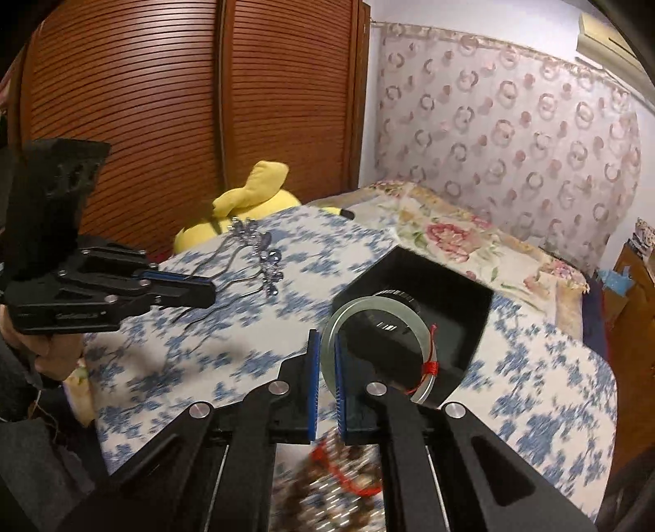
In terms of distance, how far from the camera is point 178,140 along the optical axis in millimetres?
656

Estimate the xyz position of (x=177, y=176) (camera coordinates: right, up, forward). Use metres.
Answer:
(-0.507, 0.309, 0.713)

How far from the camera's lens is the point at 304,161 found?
1.097 m

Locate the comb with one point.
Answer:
(262, 254)

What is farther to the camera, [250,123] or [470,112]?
[470,112]

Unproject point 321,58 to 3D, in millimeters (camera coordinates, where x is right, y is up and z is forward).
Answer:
(-25, 933, 858)

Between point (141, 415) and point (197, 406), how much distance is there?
18.6 centimetres

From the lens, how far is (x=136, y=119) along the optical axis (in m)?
0.501

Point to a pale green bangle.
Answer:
(336,317)

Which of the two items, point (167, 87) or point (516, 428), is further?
point (167, 87)

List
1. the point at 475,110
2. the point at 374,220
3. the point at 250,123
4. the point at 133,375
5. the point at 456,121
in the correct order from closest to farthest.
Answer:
the point at 133,375, the point at 250,123, the point at 374,220, the point at 475,110, the point at 456,121

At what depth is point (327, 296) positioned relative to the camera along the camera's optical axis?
0.303 meters

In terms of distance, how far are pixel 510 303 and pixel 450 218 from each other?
40.19 inches

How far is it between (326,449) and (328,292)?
0.623 feet

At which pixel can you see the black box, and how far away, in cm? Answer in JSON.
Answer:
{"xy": [472, 310], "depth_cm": 24.9}

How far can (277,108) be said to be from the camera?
84.8 cm

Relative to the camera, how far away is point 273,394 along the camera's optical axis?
0.074 m

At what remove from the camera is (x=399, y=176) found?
6.962 feet

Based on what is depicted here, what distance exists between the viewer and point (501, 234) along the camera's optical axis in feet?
3.578

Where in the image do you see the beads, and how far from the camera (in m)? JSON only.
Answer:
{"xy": [336, 483], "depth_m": 0.126}

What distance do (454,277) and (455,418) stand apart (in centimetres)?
22.4
